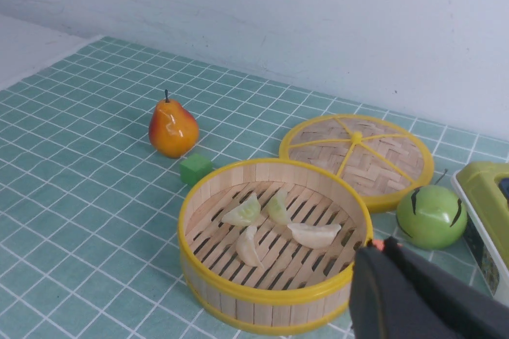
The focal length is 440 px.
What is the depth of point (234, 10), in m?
0.880
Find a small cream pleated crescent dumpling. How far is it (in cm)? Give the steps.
Position in the image: (315, 237)
Edge pixels: (292, 236), (336, 236)
Size in pixels = 336 − 292 = 44 px
Real size ≈ 4.9 cm
Distance from the camera = focal length × real size / size in pixels = 440 × 4.9 / 44 = 49.0 cm
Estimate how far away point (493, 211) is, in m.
0.485
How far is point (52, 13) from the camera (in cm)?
122.2
